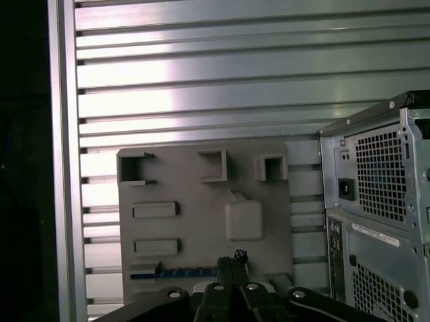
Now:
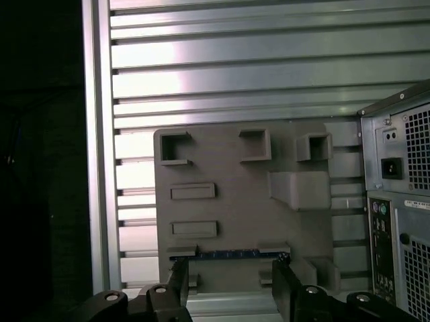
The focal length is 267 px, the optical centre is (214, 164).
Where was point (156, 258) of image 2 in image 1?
[120, 275]
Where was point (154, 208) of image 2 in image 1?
[118, 226]
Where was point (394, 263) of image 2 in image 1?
[346, 283]
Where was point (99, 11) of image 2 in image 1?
[65, 33]
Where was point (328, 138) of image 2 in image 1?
[284, 159]
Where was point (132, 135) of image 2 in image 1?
[99, 153]
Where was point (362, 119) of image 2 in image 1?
[321, 139]
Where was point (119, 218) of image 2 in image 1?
[86, 235]
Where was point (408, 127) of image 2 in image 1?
[357, 151]
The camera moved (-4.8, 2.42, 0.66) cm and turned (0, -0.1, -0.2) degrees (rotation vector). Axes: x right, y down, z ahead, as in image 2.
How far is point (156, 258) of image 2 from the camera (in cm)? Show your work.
Same point in image 1: (120, 275)
Lens distortion: small
Without the rotation = (120, 275) rotated by (0, 0.1, 0.2) degrees = (120, 275)
Disparity in x = 120 − 156 = -36 px
Pixels from centre = 120 − 214 = -94 px
Depth = (focal length × move right − pixels from centre × move ahead) / disparity = (267 × (-4.8) − (-94) × 0.66) / (-36) = (-1281.6 − (-62.04)) / (-36) = -1219.56 / (-36) = 33.9 cm
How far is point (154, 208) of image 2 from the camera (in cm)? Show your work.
Same point in image 1: (118, 226)
Lens distortion: small
Without the rotation = (118, 226) rotated by (0, 0.1, 0.2) degrees = (118, 226)
Disparity in x = 118 − 154 = -36 px
Pixels from centre = 118 − 214 = -96 px
Depth = (focal length × move right − pixels from centre × move ahead) / disparity = (267 × (-4.8) − (-96) × 0.66) / (-36) = (-1281.6 − (-63.36)) / (-36) = -1218.24 / (-36) = 33.8 cm
